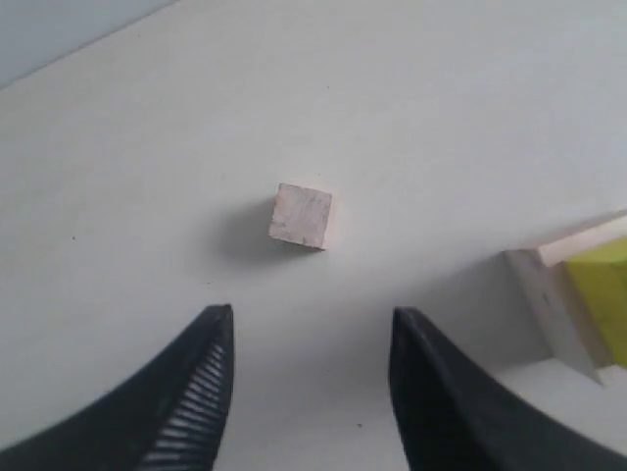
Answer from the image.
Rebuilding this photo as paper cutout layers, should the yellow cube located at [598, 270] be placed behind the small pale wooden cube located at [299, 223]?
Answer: no
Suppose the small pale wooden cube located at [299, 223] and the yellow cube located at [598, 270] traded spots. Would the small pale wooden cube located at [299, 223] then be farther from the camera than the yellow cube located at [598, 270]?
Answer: no
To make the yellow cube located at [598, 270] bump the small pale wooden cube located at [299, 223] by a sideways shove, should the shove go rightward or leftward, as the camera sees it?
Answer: leftward
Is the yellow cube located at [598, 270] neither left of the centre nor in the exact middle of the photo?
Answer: yes
